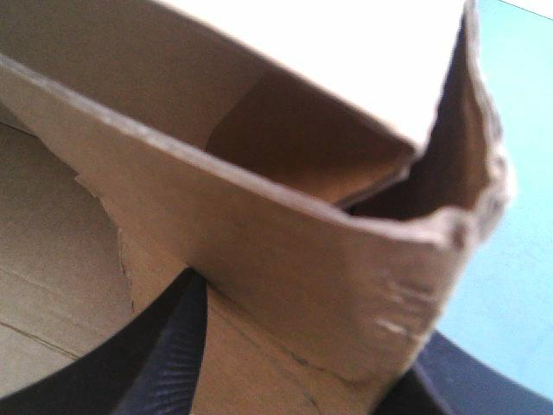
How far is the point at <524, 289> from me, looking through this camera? approximately 232 millimeters
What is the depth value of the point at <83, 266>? approximately 219 millimeters
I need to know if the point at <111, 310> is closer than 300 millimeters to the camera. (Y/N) Y
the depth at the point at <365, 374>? approximately 93 millimeters
